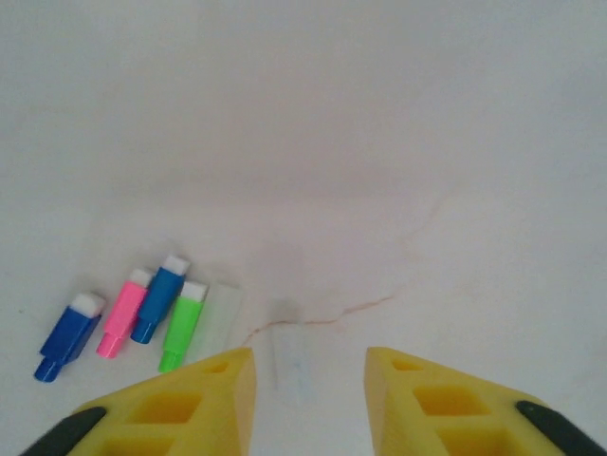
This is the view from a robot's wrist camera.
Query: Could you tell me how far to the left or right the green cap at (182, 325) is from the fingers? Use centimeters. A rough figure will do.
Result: left 6 centimeters
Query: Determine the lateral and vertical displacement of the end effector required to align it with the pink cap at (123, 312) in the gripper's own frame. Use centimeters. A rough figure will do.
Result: left 8 centimeters / down 3 centimeters
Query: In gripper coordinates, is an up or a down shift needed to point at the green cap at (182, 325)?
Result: down
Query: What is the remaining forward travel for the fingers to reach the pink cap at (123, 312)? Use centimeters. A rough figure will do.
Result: about 6 centimeters
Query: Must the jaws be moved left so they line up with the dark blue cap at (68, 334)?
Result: yes
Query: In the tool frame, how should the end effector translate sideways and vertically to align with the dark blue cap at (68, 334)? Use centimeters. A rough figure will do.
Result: left 11 centimeters / down 4 centimeters
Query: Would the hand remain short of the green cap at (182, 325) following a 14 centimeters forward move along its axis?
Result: no
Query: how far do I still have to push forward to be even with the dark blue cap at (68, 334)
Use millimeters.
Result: about 57 millimeters
